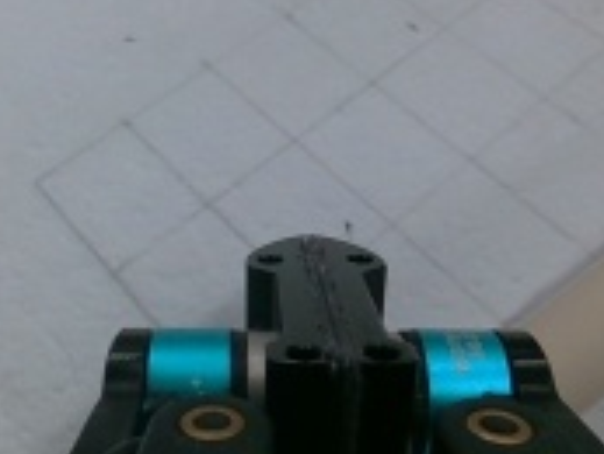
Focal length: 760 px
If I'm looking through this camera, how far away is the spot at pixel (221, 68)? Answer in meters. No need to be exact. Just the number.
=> 0.14
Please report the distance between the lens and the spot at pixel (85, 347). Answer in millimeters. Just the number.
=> 114
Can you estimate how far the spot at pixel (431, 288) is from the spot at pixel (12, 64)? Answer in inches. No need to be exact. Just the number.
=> 4
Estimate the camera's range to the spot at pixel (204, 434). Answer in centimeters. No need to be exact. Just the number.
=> 7
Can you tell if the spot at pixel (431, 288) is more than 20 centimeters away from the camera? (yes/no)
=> No.
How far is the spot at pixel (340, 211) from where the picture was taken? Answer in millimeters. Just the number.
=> 128
